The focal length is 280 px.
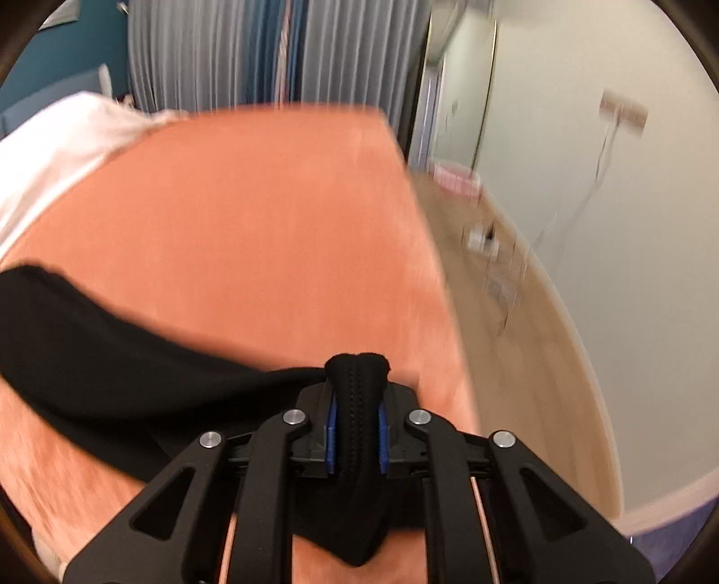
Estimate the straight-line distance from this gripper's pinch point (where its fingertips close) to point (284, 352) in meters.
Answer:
0.113

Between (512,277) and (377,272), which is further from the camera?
(512,277)

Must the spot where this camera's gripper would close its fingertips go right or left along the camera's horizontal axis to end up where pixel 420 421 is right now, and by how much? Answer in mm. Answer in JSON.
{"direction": "right", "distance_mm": 18}

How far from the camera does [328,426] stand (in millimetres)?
80

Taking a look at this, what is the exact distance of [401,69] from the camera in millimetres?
1378

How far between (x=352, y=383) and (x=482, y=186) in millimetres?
1943

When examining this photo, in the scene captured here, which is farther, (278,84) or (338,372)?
(278,84)

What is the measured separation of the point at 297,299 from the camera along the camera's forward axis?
0.267m

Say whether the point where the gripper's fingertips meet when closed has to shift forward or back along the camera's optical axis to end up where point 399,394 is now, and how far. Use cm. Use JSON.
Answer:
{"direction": "back", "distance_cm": 3.4}

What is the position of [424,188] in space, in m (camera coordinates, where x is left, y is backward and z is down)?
(-0.460, -1.756, -0.712)

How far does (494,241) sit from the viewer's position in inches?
52.18

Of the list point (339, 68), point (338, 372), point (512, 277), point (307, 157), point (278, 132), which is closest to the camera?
point (338, 372)

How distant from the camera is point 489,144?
1.520m

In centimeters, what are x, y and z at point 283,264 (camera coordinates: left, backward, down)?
(8.3, -30.2, -3.1)

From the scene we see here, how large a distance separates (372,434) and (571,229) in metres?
1.204

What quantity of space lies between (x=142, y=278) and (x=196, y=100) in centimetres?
212.9

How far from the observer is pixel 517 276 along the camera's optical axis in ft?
3.767

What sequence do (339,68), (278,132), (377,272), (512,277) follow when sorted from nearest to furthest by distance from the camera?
1. (377,272)
2. (278,132)
3. (512,277)
4. (339,68)

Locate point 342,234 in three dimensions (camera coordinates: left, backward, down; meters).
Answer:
(0.019, -0.354, -0.075)

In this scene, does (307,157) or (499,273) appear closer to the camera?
(307,157)

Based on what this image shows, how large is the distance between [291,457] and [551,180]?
1.395m

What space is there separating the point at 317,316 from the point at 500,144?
5.723ft

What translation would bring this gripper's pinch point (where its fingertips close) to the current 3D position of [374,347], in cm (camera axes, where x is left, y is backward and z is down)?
(-1.3, -10.6, 1.1)

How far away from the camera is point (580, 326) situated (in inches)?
31.54

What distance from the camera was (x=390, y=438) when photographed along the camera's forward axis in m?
0.075

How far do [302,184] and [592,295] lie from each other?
1028 millimetres

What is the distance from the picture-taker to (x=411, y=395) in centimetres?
9.4
